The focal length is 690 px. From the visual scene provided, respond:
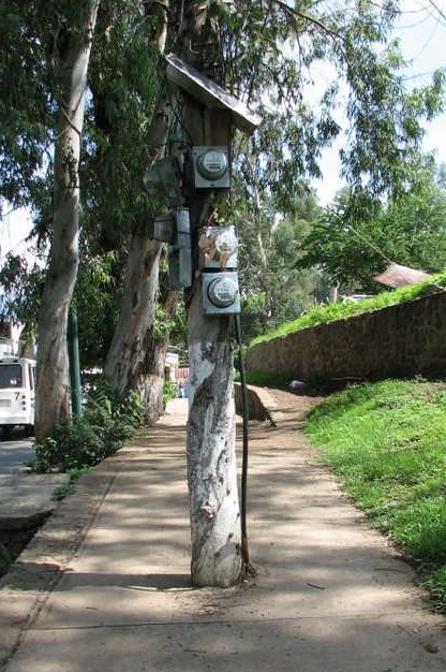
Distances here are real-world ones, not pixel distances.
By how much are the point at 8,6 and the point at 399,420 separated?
24.4ft

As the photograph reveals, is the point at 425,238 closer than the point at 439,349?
No

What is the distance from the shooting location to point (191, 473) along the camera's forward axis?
4194mm

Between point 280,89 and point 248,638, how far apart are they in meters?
11.5

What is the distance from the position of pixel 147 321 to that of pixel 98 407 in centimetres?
202

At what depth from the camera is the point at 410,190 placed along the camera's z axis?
1459cm

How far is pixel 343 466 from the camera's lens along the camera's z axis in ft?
23.8

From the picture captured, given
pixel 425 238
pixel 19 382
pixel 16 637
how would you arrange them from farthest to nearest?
pixel 425 238 → pixel 19 382 → pixel 16 637

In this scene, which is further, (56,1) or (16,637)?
(56,1)

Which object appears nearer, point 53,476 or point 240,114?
point 240,114

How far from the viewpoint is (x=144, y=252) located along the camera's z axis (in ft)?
41.1

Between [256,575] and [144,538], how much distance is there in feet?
4.05

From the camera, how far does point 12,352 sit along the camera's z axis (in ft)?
114

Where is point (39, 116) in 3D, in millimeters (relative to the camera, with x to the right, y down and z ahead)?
(-2745, -3273, 10280)

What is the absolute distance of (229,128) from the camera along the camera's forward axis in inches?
172

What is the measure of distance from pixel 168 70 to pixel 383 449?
4733mm

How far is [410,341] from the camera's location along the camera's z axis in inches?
472

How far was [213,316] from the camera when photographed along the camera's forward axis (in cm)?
417

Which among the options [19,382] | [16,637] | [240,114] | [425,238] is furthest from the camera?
[425,238]

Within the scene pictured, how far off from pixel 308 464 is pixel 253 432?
420cm

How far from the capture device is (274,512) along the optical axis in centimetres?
583

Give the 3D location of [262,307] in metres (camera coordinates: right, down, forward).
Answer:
(2.29, -1.67, 40.44)

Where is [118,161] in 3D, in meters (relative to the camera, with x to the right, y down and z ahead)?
(-1.67, -2.78, 11.00)
